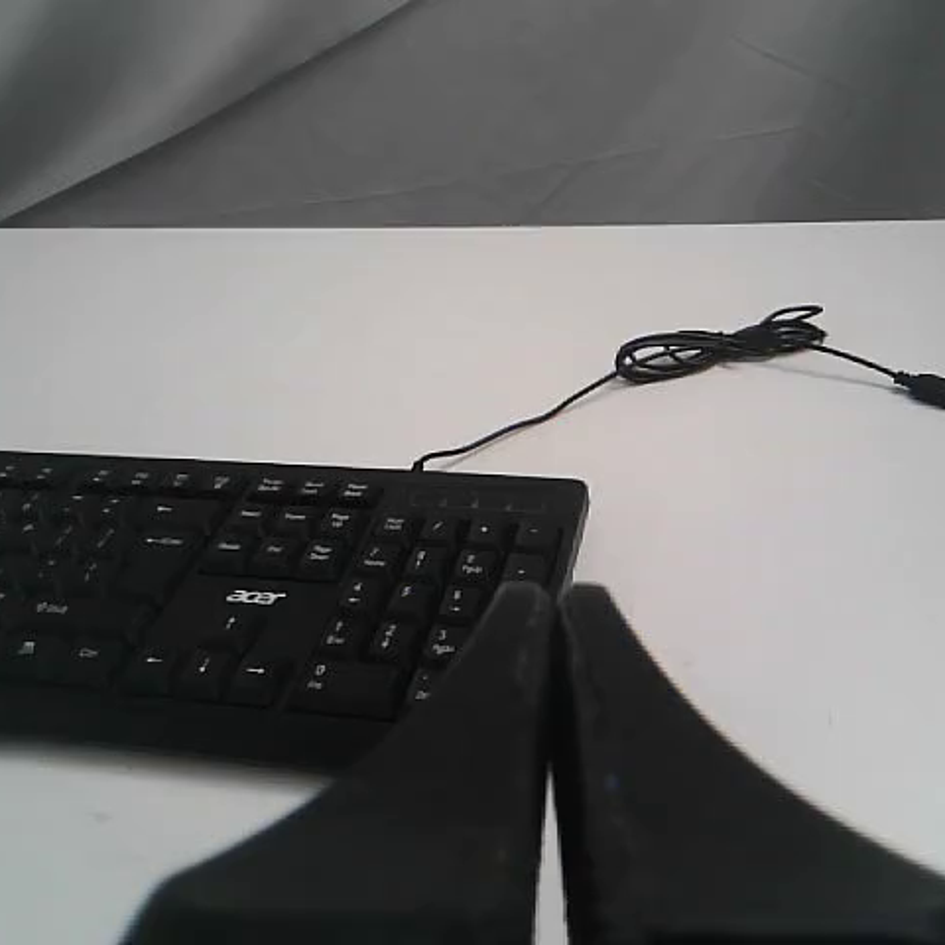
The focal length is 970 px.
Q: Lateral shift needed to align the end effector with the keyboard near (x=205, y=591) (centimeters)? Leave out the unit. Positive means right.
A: -13
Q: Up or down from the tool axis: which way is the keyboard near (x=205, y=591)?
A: down
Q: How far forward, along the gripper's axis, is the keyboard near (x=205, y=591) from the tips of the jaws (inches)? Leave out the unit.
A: 9
